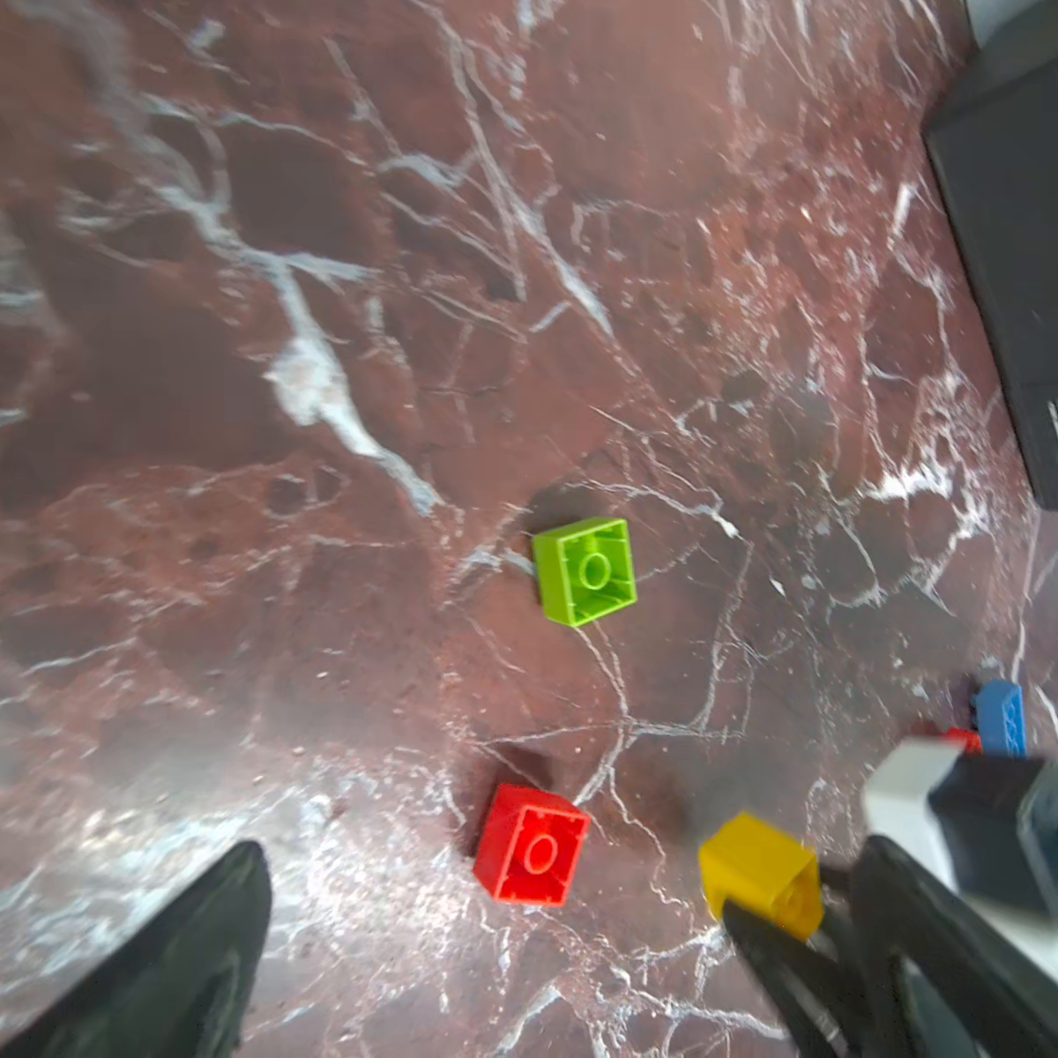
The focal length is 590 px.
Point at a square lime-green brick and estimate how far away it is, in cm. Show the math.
Pixel: (583, 556)
Edge pixels: (539, 581), (631, 564)
Apparent span = sqrt((631 - 539)^2 + (581 - 564)^2) = 94 px
True span: about 3.8 cm
Depth = focal length * true span / apparent span = 590 * 3.8 / 94 = 23.9 cm
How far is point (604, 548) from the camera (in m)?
0.24
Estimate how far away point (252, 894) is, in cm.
9.0
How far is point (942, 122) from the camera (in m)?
0.37
